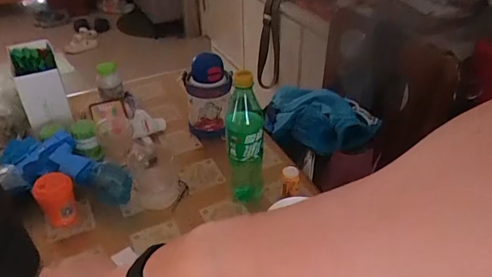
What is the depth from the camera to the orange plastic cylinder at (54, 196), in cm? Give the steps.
Edges: (56, 172), (56, 228)
True size parallel to the image plane ≈ 9.3 cm
Apparent size = 228 − 172 = 56 px
Focal length ≈ 420 px
Distance = focal length × true size / apparent size = 420 × 9.3 / 56 = 69.8 cm
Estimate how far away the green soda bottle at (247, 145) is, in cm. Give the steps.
Edges: (244, 69), (244, 204)
True size parallel to the image plane ≈ 22.2 cm
Apparent size = 204 − 69 = 135 px
Distance = focal length × true size / apparent size = 420 × 22.2 / 135 = 69.1 cm
